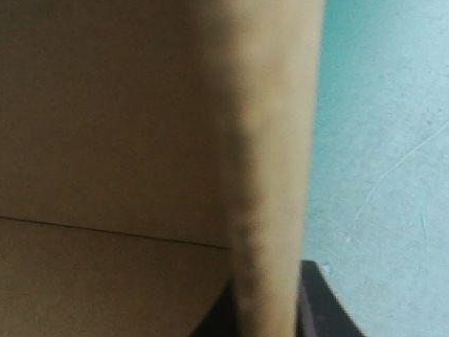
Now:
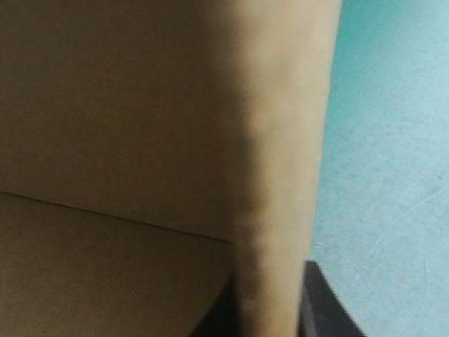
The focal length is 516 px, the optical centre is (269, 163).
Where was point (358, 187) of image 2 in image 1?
[341, 144]
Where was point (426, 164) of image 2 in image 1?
[413, 111]
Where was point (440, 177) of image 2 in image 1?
[429, 122]
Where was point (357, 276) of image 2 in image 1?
[348, 239]
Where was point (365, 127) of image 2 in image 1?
[343, 80]
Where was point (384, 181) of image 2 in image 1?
[369, 134]
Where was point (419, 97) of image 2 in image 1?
[399, 42]
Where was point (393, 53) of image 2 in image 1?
[366, 0]
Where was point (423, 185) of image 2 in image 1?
[412, 133]
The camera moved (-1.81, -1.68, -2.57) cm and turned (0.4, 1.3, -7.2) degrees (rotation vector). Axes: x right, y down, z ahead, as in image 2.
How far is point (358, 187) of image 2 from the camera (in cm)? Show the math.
Same point in image 1: (341, 144)
Lens distortion: small
With the camera's turn undone = (341, 144) rotated by (-0.4, -1.3, 7.2) degrees = (331, 156)
Shift in y = 156 - 187 = -31 px
Pixels from centre = 156 - 163 = -7 px
Depth = (focal length * move down - pixels from centre * move ahead) / shift = (516 * (-1.68) - (-7) * (-2.57)) / (-31) = (-866.88 - 17.99) / (-31) = -884.87 / (-31) = 28.5 cm
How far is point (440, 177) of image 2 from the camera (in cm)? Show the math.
Same point in image 1: (429, 122)
Lens distortion: small
With the camera's turn undone = (429, 122) rotated by (-0.4, -1.3, 7.2) degrees = (420, 145)
Shift in y = 145 - 177 = -32 px
Pixels from centre = 145 - 163 = -18 px
Depth = (focal length * move down - pixels from centre * move ahead) / shift = (516 * (-1.68) - (-18) * (-2.57)) / (-32) = (-866.88 - 46.26) / (-32) = -913.14 / (-32) = 28.5 cm
